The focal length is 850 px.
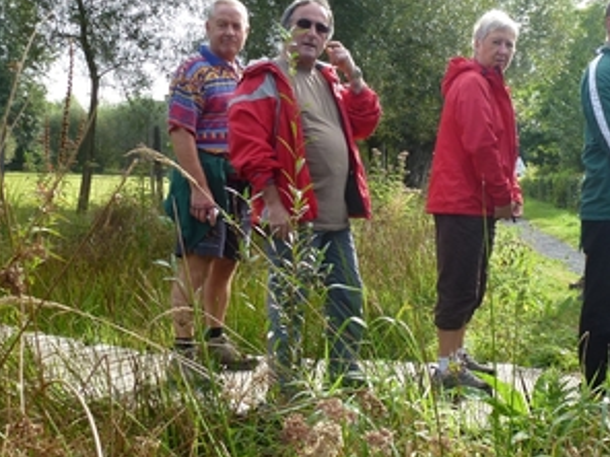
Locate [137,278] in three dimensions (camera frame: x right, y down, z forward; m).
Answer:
(-1.03, 0.32, 5.44)

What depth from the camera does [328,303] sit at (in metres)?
3.86

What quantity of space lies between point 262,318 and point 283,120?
5.33ft

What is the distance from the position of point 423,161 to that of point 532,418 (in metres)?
26.1

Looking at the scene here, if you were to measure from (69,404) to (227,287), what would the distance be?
1.96m

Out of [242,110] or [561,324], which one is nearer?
[242,110]

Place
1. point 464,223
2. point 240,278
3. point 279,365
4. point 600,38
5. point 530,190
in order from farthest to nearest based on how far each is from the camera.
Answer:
point 530,190, point 600,38, point 240,278, point 464,223, point 279,365

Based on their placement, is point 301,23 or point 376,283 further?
point 376,283

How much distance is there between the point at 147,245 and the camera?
21.2ft

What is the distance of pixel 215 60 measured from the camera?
4.54 metres

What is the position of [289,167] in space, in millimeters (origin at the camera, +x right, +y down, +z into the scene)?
(-61, -261, 3783)

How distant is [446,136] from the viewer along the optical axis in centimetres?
450

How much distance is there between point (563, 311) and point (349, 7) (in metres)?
14.3

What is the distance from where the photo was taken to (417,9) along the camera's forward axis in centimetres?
2032

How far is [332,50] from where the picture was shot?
13.9ft

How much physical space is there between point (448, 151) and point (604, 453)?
2.02 meters

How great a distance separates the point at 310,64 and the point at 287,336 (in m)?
1.82

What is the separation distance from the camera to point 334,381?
116 inches

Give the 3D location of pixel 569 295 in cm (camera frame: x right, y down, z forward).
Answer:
(269, 67, 840)

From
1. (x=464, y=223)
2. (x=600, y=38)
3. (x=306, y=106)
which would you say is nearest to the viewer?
(x=306, y=106)

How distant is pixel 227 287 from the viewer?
14.9 ft

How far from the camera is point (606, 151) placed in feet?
13.5

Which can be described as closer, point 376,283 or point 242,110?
point 242,110
